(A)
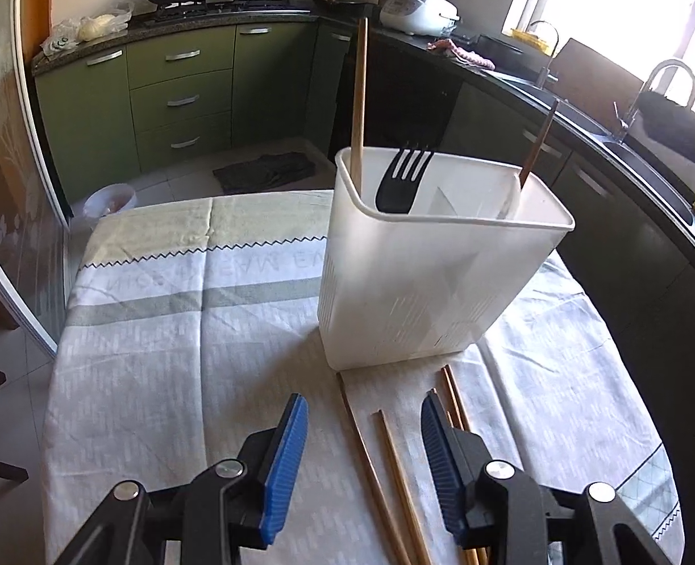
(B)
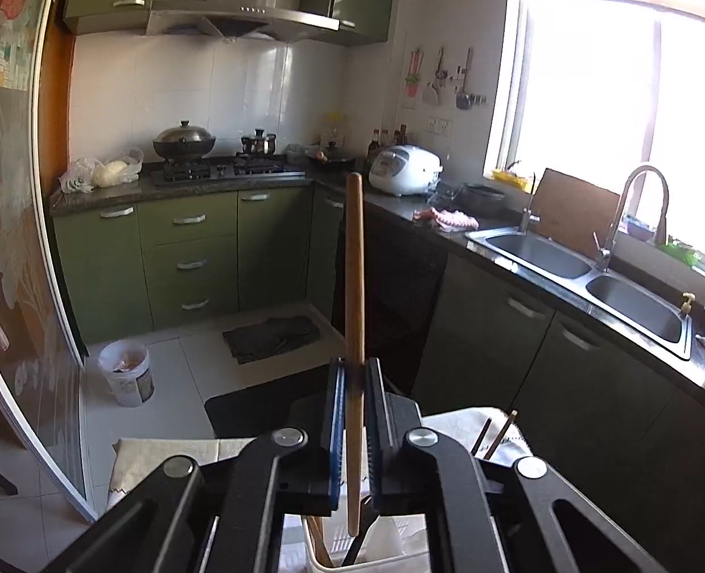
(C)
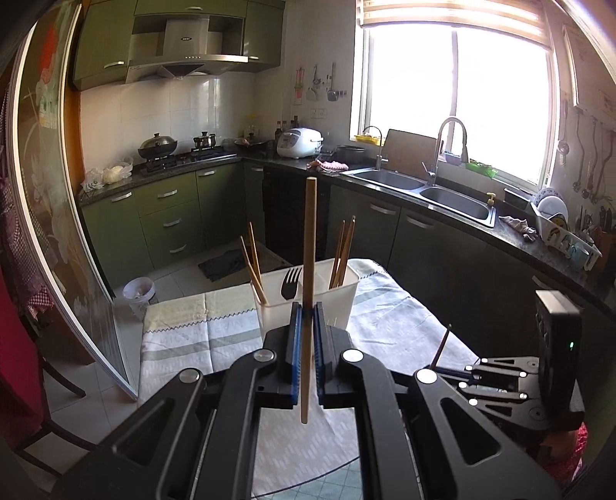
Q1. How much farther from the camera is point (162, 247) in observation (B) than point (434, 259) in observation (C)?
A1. 50 centimetres

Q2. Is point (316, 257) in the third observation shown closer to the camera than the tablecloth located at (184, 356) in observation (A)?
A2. no

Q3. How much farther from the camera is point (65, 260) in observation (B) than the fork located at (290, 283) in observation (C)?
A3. 79 centimetres

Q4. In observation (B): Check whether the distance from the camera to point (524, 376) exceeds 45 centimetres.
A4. yes

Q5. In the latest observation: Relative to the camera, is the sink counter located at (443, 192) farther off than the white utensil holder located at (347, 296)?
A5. yes

